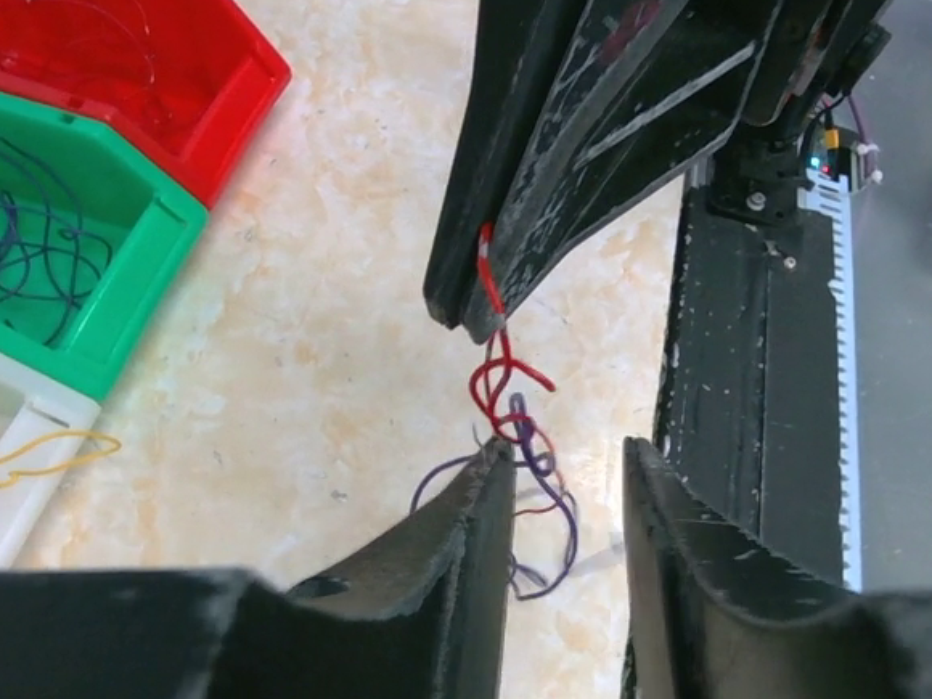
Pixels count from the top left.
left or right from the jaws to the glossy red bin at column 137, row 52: left
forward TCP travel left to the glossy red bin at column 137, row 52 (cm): 34.0
